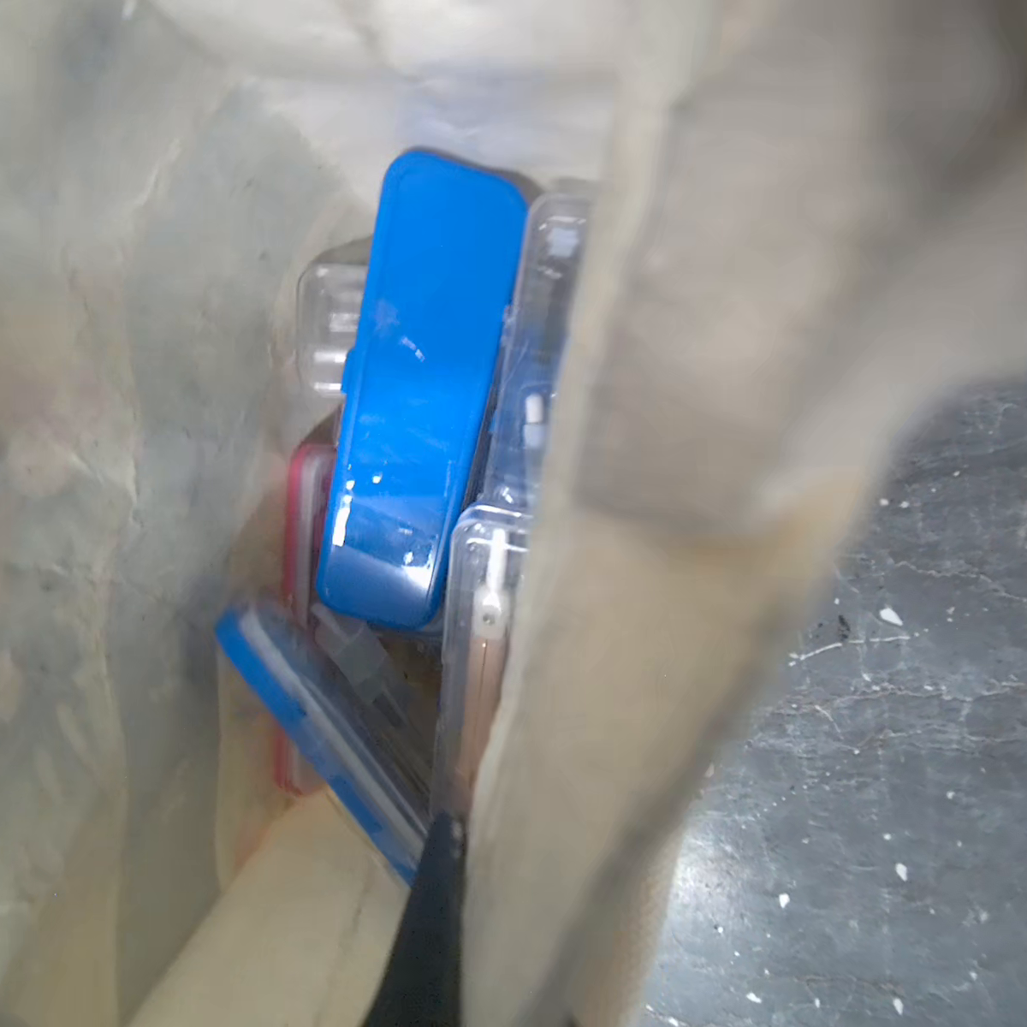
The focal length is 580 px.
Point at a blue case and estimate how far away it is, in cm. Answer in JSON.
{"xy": [449, 226], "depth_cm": 16.5}
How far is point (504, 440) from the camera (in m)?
0.176
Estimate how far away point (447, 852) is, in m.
0.082
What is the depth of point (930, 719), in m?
0.250
